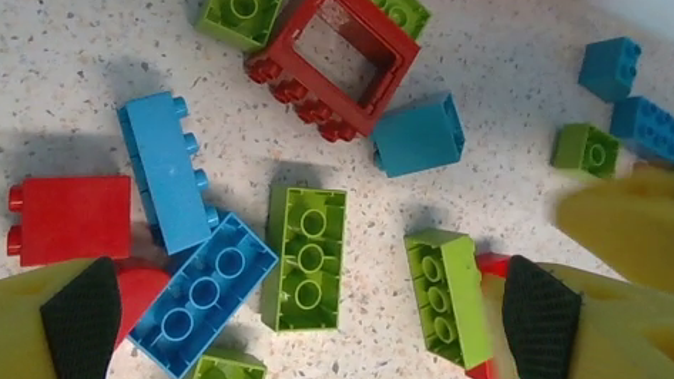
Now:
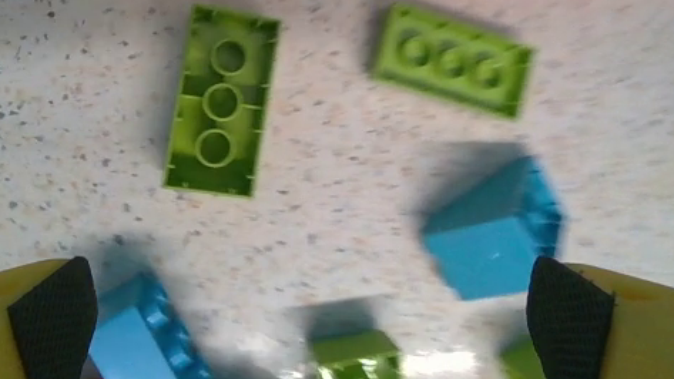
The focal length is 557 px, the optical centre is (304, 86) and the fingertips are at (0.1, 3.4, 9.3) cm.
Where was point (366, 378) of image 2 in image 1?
[319, 207]
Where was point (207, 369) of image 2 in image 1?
[203, 178]
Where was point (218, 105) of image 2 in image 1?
out of view
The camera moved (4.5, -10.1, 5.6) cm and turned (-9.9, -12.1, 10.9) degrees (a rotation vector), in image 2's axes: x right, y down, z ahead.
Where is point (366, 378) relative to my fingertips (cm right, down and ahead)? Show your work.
Match in image 1: (319, 207)
Lens distortion: small
With the camera's turn undone = (319, 207) rotated by (9.9, 12.1, -10.9) degrees = (451, 95)
Disparity in y = 95 - 378 = -283 px
Pixels from centre = 95 - 86 = 9 px
Depth = (focal length × move down - pixels from centre × move ahead) / disparity = (557 × (-10.1) - 9 × 5.6) / (-283) = (-5625.7 - 50.4) / (-283) = -5676.1 / (-283) = 20.1 cm
Right of the camera ≈ 2.3 cm
Down from the camera ≈ 10.7 cm
From the fingertips = (right, down, depth) - fingertips = (2.3, 10.7, 20.1) - (0.1, 3.4, 9.3) = (2.2, 7.3, 10.8) cm
Between the fingers? no
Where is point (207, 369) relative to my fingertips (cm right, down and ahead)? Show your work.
Match in image 1: (203, 178)
Lens distortion: small
With the camera's turn undone = (203, 178) rotated by (9.9, 12.1, -10.9) degrees = (332, 86)
Disparity in y = 86 - 369 = -283 px
Pixels from centre = 86 - 86 = 0 px
Depth = (focal length × move down - pixels from centre × move ahead) / disparity = (557 × (-10.1) - 0 × 5.6) / (-283) = (-5625.7 - 0) / (-283) = -5625.7 / (-283) = 19.9 cm
Right of the camera = (x - centre x) × depth / focal length = (207 - 304) × 19.9 / 557 = -3.5 cm
Down from the camera = (y - centre y) × depth / focal length = (369 - 86) × 19.9 / 557 = 10.1 cm
From the fingertips = (right, down, depth) - fingertips = (-3.5, 10.1, 19.9) - (0.1, 3.4, 9.3) = (-3.6, 6.7, 10.6) cm
Between the fingers? no
